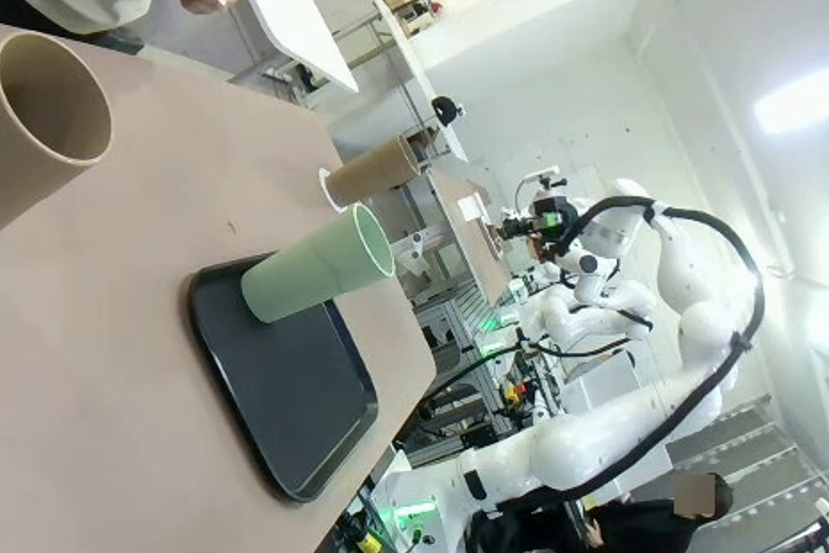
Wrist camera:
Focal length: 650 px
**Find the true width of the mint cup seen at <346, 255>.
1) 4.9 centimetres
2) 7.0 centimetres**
2

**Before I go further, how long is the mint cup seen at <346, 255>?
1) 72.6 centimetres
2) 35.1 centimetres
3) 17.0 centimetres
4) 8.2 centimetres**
3

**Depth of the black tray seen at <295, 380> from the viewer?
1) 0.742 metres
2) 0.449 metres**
1

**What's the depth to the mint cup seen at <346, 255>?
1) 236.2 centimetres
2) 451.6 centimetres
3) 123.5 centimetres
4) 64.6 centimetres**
4

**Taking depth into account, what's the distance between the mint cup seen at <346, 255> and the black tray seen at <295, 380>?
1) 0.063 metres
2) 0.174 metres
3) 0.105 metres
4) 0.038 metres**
2

